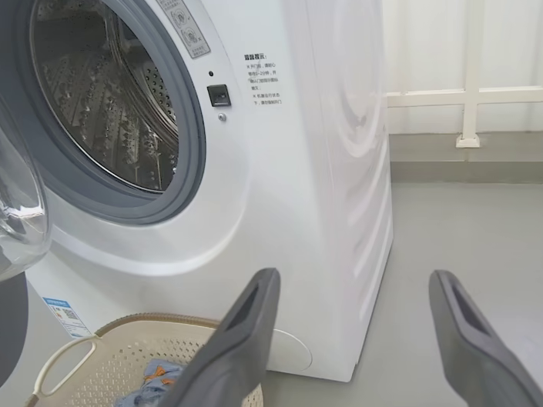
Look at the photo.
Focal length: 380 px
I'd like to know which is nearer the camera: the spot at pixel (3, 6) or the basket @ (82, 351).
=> spot at pixel (3, 6)
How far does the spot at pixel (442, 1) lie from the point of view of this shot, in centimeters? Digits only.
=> 109
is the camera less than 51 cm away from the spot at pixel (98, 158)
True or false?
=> false
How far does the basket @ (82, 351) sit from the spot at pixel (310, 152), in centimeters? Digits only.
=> 49
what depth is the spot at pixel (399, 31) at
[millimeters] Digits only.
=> 1177
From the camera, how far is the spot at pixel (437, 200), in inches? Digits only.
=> 41
